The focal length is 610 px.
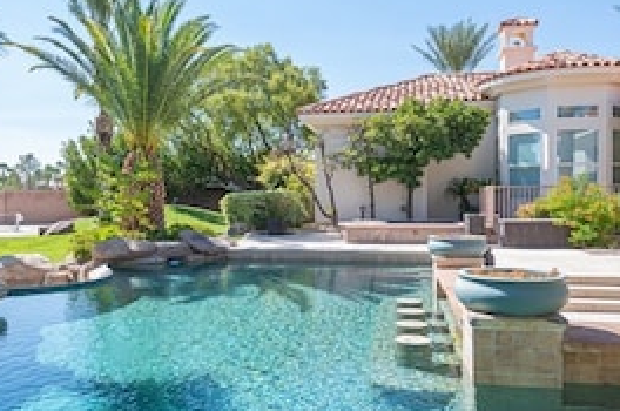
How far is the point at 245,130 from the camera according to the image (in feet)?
109

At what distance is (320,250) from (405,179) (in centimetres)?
611

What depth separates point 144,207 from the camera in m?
19.9

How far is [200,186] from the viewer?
32162 mm

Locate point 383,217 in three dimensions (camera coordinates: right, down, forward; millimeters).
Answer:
(2993, 497, 26095)

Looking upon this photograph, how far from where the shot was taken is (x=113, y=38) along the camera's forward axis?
20.3m

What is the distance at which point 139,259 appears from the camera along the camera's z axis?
1836 cm

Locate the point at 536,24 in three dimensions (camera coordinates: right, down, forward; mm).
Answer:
(8836, -7166, 24907)

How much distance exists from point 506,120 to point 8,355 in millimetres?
18497

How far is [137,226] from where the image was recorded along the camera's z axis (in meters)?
19.9

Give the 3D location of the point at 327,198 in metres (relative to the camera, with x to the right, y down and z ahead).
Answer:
(0.65, -0.31, 27.18)

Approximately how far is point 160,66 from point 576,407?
1661 centimetres

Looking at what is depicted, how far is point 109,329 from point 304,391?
4.85 meters

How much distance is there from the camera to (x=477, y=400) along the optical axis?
7301 mm

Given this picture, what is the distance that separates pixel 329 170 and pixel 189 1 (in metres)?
9.35

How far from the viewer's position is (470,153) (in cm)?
2396

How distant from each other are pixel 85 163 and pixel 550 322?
22.9 meters

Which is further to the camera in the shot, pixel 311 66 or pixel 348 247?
pixel 311 66

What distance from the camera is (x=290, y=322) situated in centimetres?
1147
